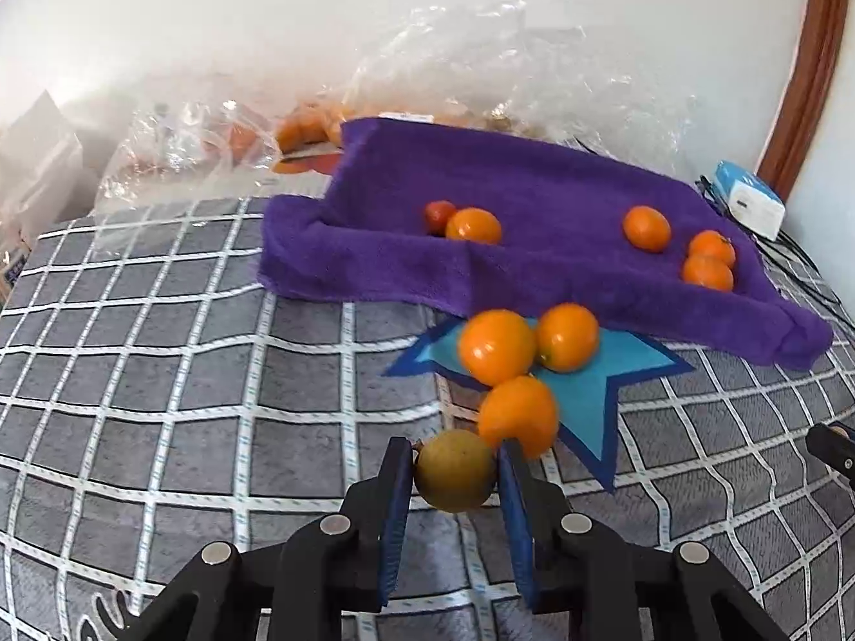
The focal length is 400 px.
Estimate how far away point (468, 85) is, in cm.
37.3
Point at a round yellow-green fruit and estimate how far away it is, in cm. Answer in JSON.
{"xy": [455, 470], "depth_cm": 10.7}
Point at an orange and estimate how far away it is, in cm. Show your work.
Location: (518, 417)
Edge pixels: (481, 402), (558, 426)
Apparent size = √((558 - 481)² + (426 - 402)²) = 81 px
Real size ≈ 3.1 cm
Distance from the camera = focal length × real size / apparent size = 400 × 3.1 / 81 = 15.3 cm
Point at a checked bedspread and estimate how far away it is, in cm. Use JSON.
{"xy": [138, 365], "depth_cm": 15.3}
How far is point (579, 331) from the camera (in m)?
0.18
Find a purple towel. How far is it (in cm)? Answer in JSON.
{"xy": [557, 211], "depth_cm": 30.1}
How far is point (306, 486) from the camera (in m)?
0.13
